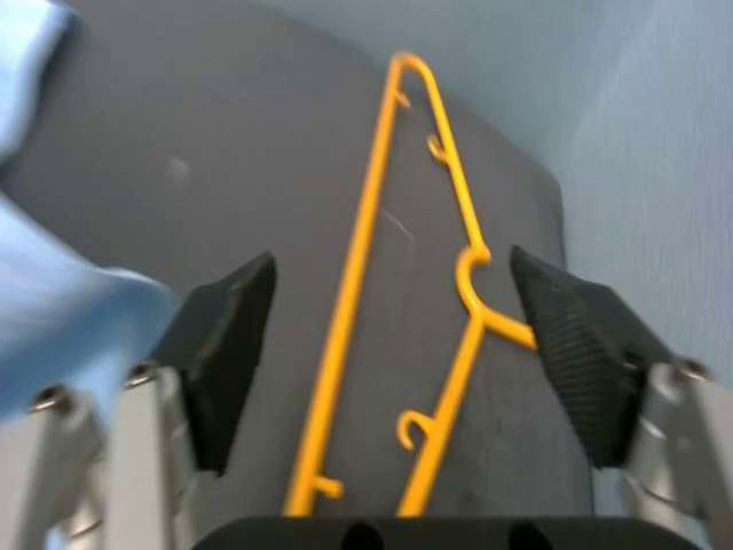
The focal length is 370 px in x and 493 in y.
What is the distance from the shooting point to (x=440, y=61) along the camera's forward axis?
0.45 metres

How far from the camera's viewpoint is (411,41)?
0.44m

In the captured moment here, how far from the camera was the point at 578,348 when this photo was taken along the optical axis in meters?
0.10

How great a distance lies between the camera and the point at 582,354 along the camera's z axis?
98 millimetres

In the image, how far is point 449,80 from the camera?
0.46m

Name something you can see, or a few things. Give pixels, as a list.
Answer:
- hanger [360, 218]
